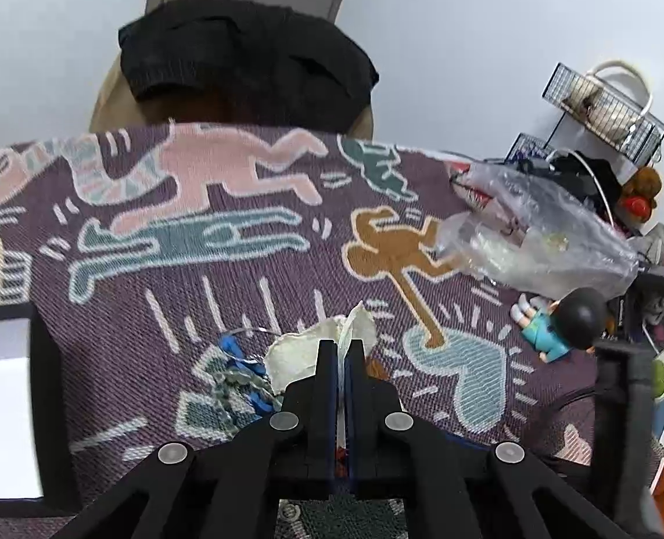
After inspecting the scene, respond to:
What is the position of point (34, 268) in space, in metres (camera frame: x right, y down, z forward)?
(-0.252, 0.001, 0.225)

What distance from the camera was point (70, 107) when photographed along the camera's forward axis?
1159 millimetres

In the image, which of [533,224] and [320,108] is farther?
[320,108]

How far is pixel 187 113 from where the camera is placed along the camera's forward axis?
0.52m

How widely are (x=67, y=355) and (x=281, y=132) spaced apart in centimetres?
35.1

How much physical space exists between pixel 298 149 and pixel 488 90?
0.76m

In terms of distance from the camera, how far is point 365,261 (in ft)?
1.17

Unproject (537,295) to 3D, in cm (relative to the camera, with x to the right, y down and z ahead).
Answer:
(24.6, 3.3, 37.8)

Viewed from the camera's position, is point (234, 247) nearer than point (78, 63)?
Yes

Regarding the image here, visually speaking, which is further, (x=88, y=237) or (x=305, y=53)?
(x=305, y=53)

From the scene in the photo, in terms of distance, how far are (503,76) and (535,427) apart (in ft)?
3.07

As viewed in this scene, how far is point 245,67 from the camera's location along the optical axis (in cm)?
53.0

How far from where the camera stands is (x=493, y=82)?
0.85 m

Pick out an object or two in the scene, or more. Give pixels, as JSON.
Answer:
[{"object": "white pouch", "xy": [303, 354]}]

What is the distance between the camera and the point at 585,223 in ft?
1.25

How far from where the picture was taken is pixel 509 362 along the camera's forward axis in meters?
0.32

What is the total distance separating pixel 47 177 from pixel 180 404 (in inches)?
11.62

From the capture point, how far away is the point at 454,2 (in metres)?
0.88
